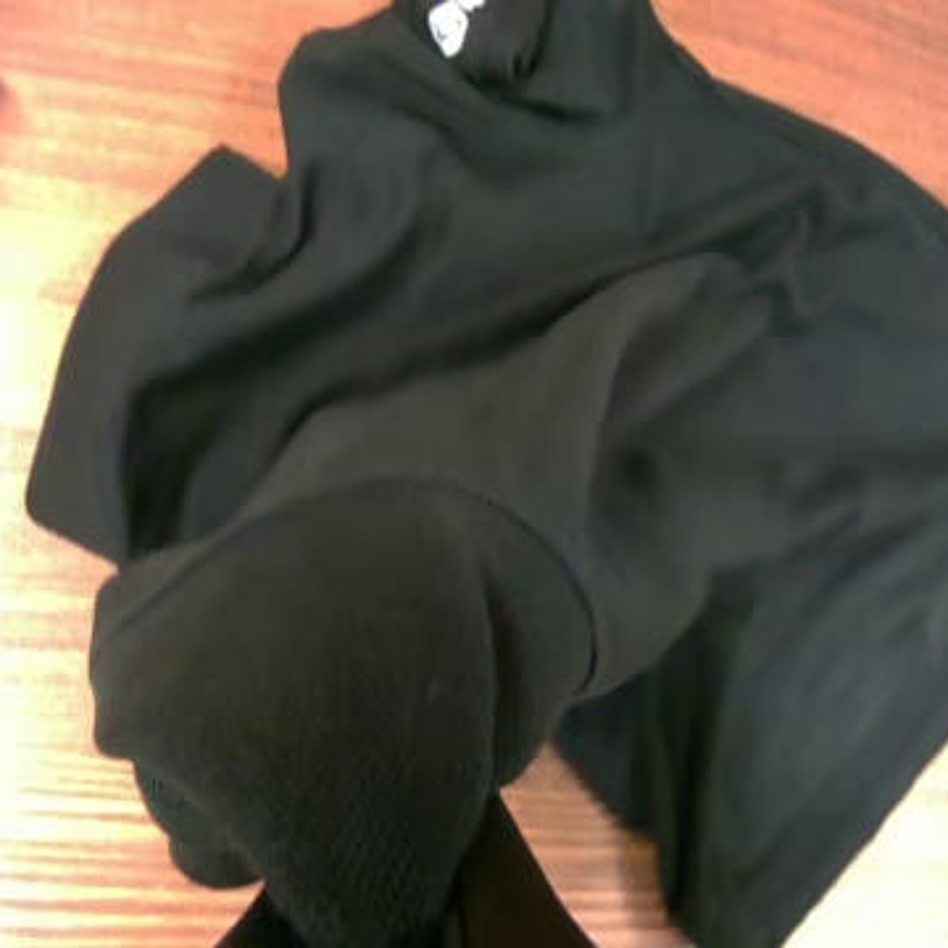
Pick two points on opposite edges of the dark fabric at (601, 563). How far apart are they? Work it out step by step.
Actual span ~ 42.5 cm
Edge pixels: (165, 201), (893, 805)
Apparent span = sqrt((893 - 165)**2 + (805 - 201)**2) = 946 px
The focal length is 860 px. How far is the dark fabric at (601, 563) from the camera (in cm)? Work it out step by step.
Distance from the camera = focal length * actual span / apparent span = 860 * 42.5 / 946 = 38.6 cm
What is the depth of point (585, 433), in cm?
37.3
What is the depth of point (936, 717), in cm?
41.6
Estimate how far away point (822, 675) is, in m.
0.402
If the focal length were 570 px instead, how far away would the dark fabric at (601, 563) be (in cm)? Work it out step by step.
Distance from the camera = focal length * actual span / apparent span = 570 * 42.5 / 946 = 25.6 cm
